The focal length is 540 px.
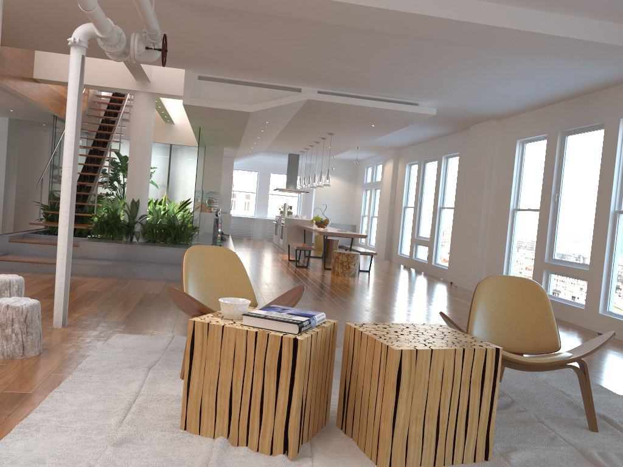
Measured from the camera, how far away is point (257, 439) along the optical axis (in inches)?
90.5

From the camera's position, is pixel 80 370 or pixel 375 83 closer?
pixel 80 370

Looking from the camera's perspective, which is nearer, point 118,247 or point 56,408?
point 56,408

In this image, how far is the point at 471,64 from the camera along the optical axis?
558cm

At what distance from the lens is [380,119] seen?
26.9 ft

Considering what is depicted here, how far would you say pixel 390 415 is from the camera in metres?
2.21

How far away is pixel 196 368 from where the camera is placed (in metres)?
2.40

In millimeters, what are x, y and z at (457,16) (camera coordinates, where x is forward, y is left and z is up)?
(4189, -1136, 1684)

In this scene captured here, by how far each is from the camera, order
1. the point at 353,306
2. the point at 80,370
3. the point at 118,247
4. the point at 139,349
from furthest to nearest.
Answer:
the point at 118,247
the point at 353,306
the point at 139,349
the point at 80,370

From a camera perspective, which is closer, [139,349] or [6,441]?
[6,441]

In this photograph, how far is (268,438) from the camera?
7.48 ft

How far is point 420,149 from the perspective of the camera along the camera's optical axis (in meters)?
11.7

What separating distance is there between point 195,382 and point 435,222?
8699 mm

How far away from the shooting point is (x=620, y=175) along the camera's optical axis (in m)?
5.85

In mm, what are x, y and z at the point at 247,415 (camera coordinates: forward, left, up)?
(2314, 273, -779)

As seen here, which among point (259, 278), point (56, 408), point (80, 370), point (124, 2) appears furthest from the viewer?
point (259, 278)

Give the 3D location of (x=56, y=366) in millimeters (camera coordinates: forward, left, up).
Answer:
(3197, 1512, -788)

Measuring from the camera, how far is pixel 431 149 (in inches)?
437

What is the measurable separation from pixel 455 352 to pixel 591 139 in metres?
5.15

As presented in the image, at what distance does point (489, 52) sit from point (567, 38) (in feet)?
2.90

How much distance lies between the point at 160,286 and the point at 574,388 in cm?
454

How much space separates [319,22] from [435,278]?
627 centimetres

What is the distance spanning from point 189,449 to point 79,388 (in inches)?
36.5
